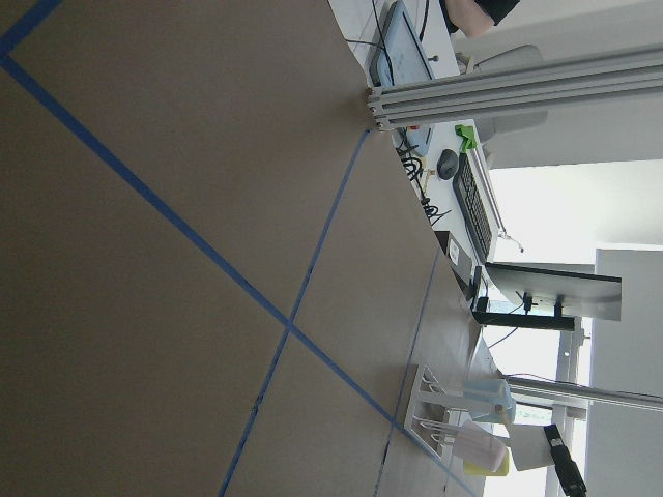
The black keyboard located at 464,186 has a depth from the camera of 150 centimetres.
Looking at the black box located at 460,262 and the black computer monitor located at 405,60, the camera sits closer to the black computer monitor.
